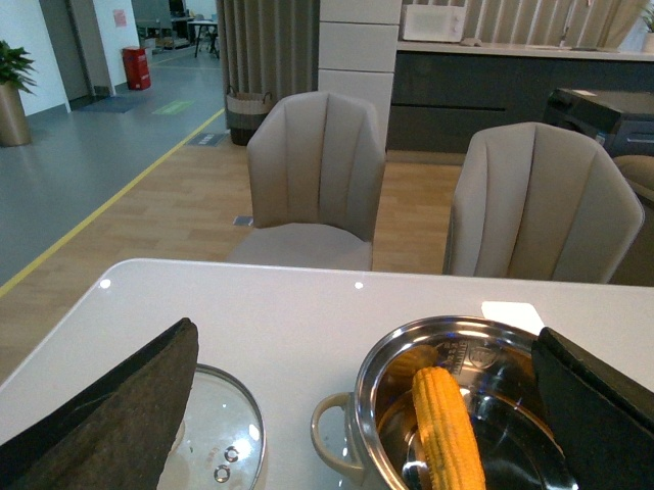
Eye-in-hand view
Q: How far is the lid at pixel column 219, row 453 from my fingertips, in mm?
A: It measures 415 millimetres.
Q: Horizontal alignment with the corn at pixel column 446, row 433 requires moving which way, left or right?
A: The answer is right.
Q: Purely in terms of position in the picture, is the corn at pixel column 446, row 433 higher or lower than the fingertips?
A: In the picture, the corn at pixel column 446, row 433 appears lower than the fingertips.
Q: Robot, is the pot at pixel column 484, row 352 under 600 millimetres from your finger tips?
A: Yes.
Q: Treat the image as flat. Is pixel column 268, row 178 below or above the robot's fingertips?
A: In the image, pixel column 268, row 178 is above the robot's fingertips.
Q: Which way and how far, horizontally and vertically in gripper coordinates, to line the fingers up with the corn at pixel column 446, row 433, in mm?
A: Move 97 millimetres right and 248 millimetres down.
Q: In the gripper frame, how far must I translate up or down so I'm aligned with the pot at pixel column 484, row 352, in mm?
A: The gripper should go 239 millimetres down.
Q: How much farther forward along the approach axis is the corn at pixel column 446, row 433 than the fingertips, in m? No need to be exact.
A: Still 0.15 metres.
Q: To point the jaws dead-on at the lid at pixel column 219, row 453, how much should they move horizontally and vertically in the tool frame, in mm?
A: You'd move 125 millimetres left and 344 millimetres down.
